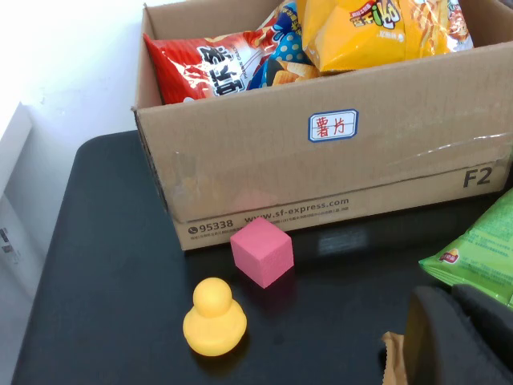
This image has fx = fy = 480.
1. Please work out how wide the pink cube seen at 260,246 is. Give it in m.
0.050
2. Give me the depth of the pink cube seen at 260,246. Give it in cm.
37.8
